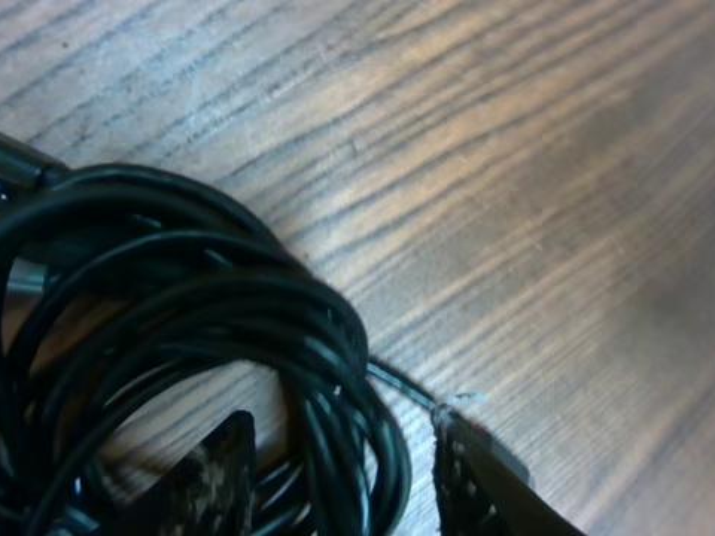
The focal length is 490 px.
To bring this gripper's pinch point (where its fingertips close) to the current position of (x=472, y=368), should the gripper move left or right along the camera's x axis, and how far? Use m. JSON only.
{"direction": "right", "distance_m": 0.038}

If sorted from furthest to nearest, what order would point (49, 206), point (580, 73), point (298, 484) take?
1. point (580, 73)
2. point (298, 484)
3. point (49, 206)

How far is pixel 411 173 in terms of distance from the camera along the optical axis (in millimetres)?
136

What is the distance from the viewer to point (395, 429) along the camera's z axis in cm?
12.1

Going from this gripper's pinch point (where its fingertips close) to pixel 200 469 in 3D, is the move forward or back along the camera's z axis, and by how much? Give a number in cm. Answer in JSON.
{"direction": "back", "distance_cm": 2.6}

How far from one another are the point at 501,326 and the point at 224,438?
9.9 centimetres

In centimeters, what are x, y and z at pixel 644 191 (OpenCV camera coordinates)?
(9.7, -2.6, 16.4)

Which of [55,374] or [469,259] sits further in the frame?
[469,259]

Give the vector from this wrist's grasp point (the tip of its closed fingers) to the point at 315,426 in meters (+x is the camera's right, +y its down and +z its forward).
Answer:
(-0.008, 0.004, 0.020)

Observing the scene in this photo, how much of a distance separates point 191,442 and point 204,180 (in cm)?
6.8

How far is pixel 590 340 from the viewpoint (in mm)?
164

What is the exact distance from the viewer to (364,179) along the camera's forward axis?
0.132 meters

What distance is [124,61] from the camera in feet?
0.363

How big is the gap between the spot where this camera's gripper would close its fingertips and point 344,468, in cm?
2.6

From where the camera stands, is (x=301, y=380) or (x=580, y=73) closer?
(x=301, y=380)

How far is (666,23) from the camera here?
15.9cm

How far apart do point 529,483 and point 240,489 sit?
11.7 centimetres

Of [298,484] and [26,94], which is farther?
[298,484]

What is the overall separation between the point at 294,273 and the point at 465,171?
63 mm

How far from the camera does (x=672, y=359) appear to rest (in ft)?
0.580

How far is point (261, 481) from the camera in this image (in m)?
0.128

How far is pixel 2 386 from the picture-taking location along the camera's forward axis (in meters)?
0.100

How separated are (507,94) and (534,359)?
0.273ft

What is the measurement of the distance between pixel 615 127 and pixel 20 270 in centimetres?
17.1

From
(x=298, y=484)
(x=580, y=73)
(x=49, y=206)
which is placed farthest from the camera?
(x=580, y=73)

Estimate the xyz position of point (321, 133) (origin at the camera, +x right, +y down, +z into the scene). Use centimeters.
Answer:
(-1.0, -3.5, 12.7)

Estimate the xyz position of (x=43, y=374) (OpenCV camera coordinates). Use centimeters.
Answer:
(-7.1, 2.4, 10.8)
